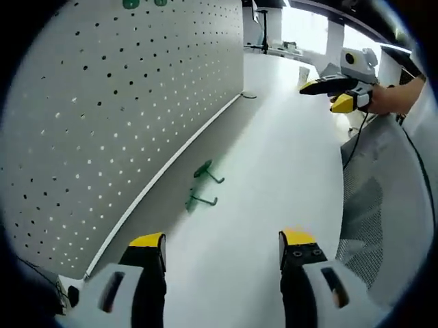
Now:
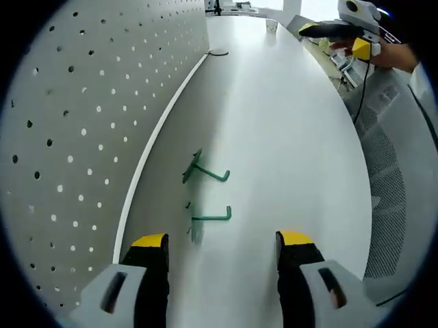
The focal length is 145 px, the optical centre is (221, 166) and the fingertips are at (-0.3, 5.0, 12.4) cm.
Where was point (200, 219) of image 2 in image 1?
[196, 199]
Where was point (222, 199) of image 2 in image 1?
[214, 192]
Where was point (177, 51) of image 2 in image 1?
[212, 85]
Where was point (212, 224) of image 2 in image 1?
[203, 205]
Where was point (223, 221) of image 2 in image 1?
[210, 205]
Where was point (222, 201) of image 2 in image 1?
[214, 193]
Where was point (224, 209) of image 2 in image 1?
[213, 198]
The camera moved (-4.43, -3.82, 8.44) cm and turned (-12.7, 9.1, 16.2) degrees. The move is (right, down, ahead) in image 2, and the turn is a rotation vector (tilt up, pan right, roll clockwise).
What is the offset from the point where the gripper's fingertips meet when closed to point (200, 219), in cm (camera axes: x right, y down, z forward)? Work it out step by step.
Match in image 1: (196, 199)
Lens distortion: small
Without the rotation = (196, 199) rotated by (12.7, -9.1, -16.2) degrees = (179, 176)
Parallax in y = 176 - 219 = -43 px
Pixels from centre = 176 - 166 = 10 px
Depth = (focal length * move down - pixels from centre * move ahead) / parallax = (145 * (-3.82) - 10 * 8.44) / (-43) = (-553.9 - 84.4) / (-43) = -638.3 / (-43) = 14.8 cm
Right of the camera ~ -2.2 cm
Down from the camera ~ 5.7 cm
From the fingertips = (right, down, depth) - fingertips = (-2.2, 5.7, 14.8) - (-0.3, 5.0, 12.4) = (-1.9, 0.7, 2.4) cm
Between the fingers? no
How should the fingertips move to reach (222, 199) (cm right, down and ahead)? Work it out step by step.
Match in image 1: (214, 192)
Lens distortion: small
Without the rotation = (214, 192) rotated by (12.7, -9.1, -16.2) degrees = (194, 164)
Parallax in y = 164 - 199 = -35 px
Pixels from centre = 164 - 166 = -2 px
Depth = (focal length * move down - pixels from centre * move ahead) / parallax = (145 * (-3.82) - (-2) * 8.44) / (-35) = (-553.9 - (-16.88)) / (-35) = -537.02 / (-35) = 15.3 cm
Right of the camera = (x - centre x) * depth / focal length = (222 - 221) * 15.3 / 145 = 0.1 cm
Down from the camera = (y - centre y) * depth / focal length = (199 - 166) * 15.3 / 145 = 3.5 cm
From the fingertips = (right, down, depth) - fingertips = (0.1, 3.5, 15.3) - (-0.3, 5.0, 12.4) = (0.4, -1.5, 2.9) cm
Between the fingers? no
